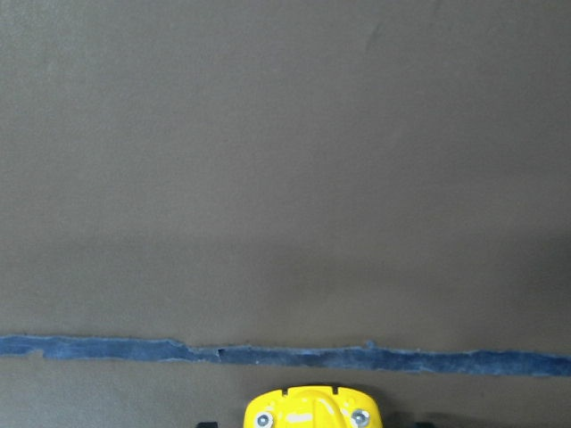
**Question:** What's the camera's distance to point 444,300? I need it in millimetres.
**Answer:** About 143 mm

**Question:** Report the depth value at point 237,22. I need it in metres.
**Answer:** About 0.128 m

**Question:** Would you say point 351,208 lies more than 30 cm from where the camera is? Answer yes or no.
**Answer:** No

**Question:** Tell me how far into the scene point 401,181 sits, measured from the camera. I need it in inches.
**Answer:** About 5.3 in

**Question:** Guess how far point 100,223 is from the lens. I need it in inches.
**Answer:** About 5.7 in

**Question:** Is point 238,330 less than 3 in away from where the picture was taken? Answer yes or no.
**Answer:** No

